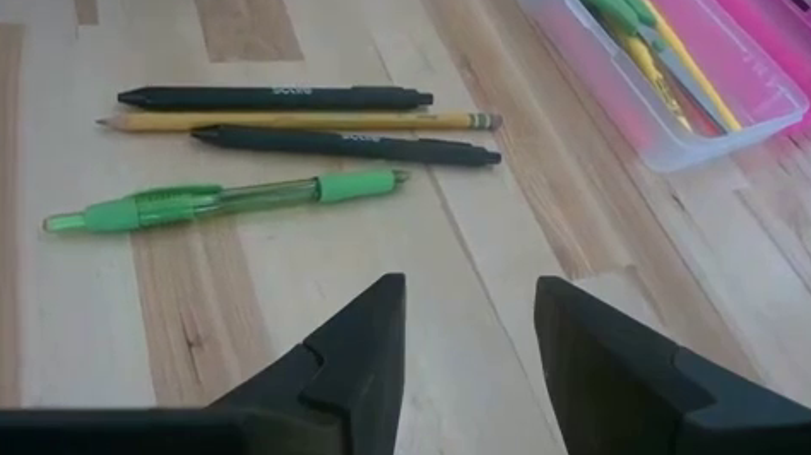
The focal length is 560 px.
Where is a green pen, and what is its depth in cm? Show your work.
Position in the image: (223, 197)
Endpoints: (43, 224), (402, 173)
Apparent size = sqrt((402 - 43)^2 + (224 - 173)^2) = 363 px
Physical size: about 14.0 cm
Depth = focal length * physical size / apparent size = 560 * 14.0 / 363 = 21.6 cm
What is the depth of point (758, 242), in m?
0.33
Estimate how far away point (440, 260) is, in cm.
24.5
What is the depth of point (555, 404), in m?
0.10
